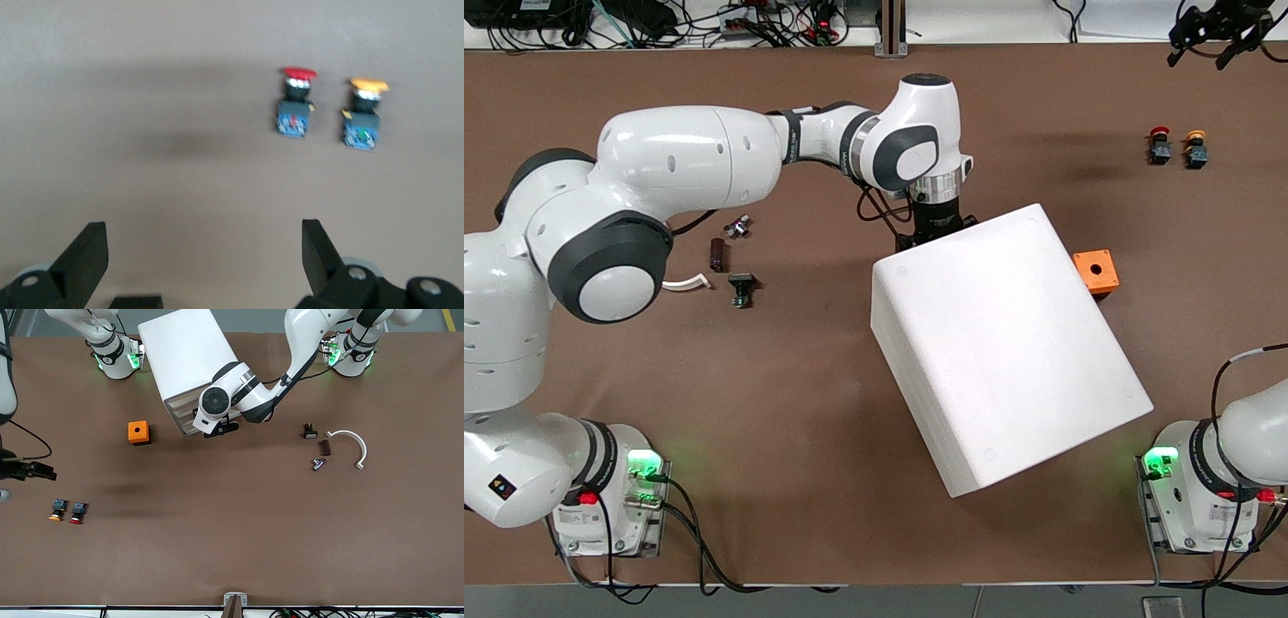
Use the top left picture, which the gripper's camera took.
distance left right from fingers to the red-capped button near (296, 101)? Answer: 3.7 inches to the right
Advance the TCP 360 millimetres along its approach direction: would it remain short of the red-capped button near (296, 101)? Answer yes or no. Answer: no
